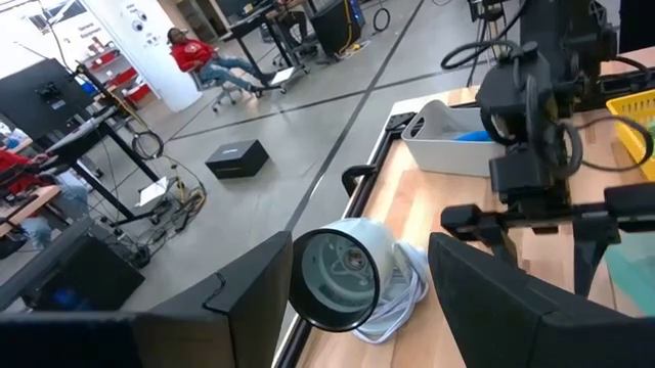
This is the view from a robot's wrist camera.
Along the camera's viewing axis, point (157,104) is 5.50 m out.
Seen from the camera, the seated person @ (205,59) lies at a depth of 3.82 m.
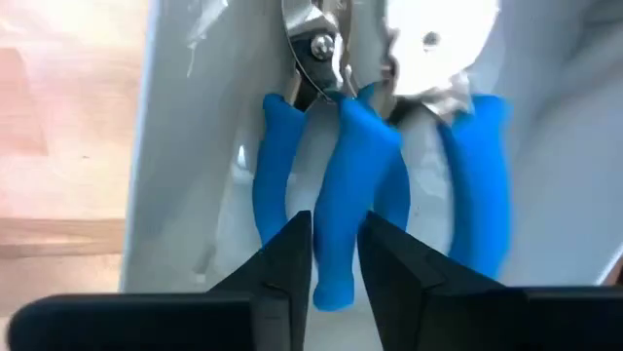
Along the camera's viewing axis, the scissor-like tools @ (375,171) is 0.09 m out.
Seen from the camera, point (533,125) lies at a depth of 0.13 m.
